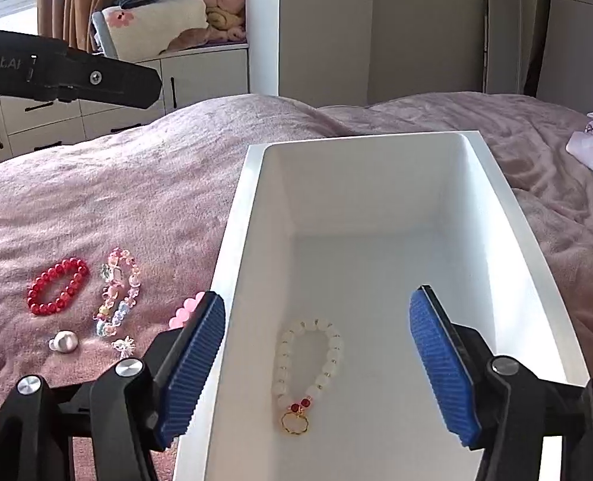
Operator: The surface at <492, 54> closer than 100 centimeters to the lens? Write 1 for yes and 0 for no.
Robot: 0
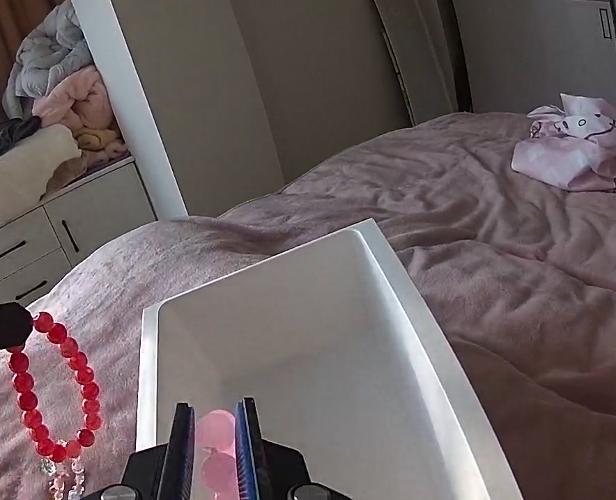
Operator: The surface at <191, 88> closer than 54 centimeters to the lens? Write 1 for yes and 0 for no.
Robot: 0
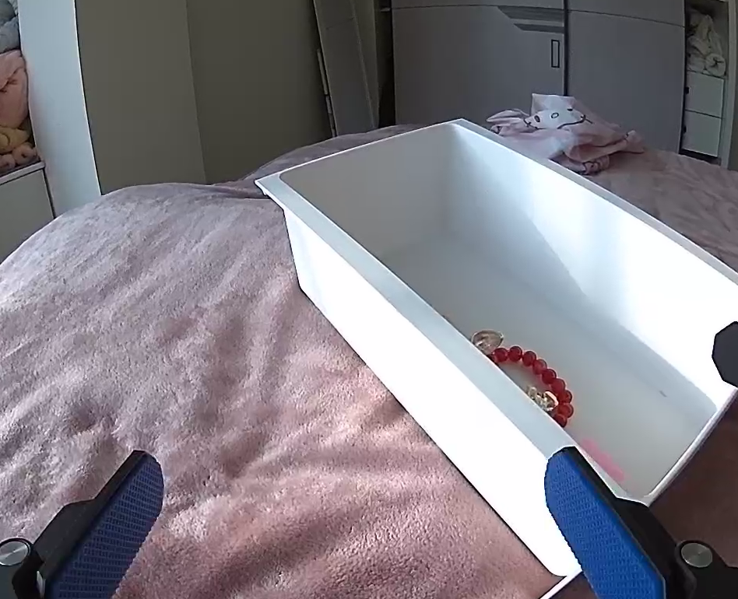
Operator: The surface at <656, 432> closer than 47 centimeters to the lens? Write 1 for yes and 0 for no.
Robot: 1
